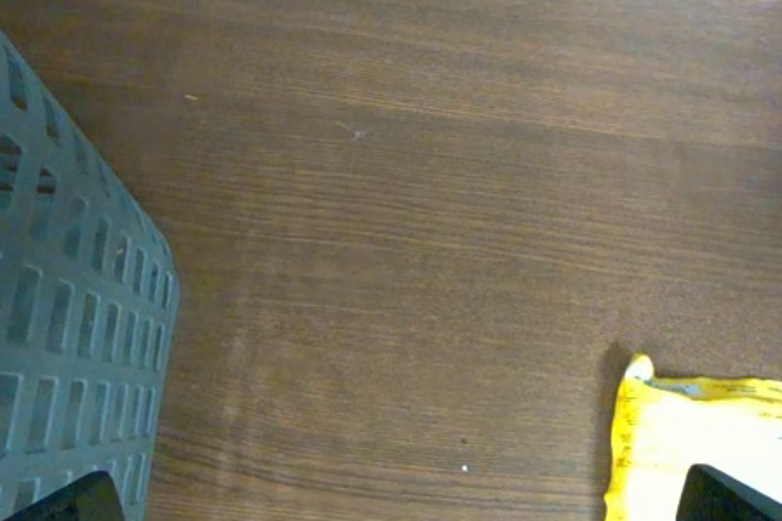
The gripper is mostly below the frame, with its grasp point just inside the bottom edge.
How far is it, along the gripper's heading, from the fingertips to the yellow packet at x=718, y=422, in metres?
0.206m
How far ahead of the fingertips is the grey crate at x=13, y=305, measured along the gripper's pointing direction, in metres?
0.104m
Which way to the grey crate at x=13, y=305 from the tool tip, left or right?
Left
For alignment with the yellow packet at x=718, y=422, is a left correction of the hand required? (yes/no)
No
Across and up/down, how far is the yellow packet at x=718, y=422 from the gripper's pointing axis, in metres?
Right: 0.193m, down: 0.146m
